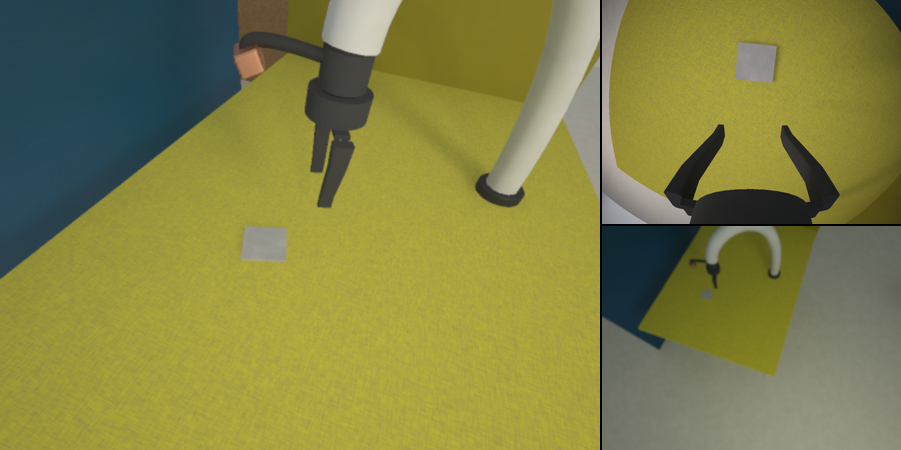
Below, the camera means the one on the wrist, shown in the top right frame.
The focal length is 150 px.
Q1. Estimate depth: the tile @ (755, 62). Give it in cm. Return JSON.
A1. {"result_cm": 25.3}

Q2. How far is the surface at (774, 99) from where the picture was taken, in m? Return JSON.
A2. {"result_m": 0.284}

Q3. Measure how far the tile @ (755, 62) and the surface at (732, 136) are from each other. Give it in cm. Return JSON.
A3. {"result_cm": 16.7}

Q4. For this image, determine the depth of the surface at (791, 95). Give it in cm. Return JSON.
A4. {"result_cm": 28.1}

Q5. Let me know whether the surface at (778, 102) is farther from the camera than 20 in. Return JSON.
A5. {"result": false}

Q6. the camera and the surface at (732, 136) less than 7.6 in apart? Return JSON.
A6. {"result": false}

